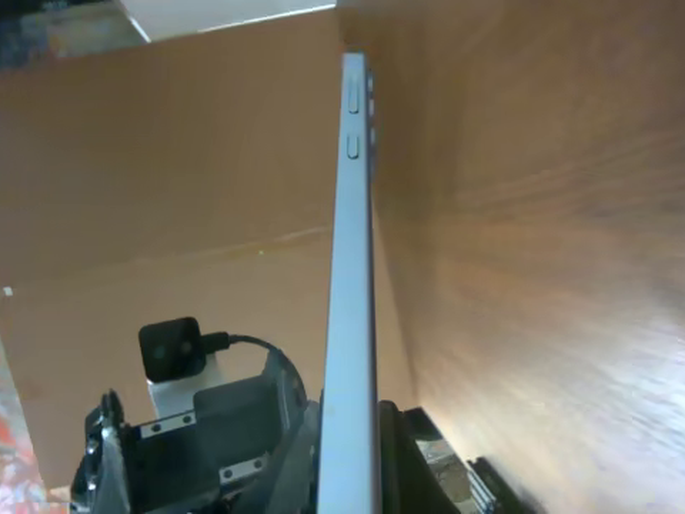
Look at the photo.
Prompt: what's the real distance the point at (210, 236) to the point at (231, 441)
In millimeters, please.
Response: 616 millimeters.

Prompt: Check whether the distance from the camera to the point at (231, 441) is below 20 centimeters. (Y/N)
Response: N.

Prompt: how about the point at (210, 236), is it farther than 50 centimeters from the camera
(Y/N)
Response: Y.

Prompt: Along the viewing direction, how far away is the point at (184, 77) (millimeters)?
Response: 851 millimeters.

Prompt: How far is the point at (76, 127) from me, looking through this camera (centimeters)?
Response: 84.9 centimeters.

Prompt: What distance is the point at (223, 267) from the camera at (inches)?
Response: 35.0 inches.

